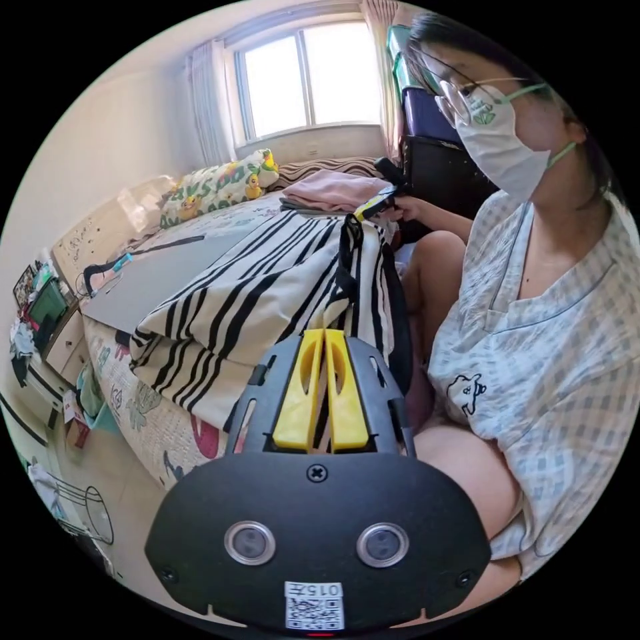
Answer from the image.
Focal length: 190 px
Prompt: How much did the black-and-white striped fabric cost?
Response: The photo doesn't show its price, so I can't tell.

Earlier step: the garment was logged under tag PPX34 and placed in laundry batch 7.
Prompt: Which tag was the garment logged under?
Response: PPX34

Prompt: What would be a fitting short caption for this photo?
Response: Handling striped fabric on a bed

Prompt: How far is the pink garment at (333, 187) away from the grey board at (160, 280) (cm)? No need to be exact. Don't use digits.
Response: Eighty-five centimetres.

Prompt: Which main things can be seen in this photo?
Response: Bed, striped fabric, pillow, pink cloth, grey board, window, curtains, gripper, masked person

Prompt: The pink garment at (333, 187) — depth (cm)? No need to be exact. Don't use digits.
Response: Seventy-five centimetres.

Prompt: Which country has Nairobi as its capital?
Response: Kenya

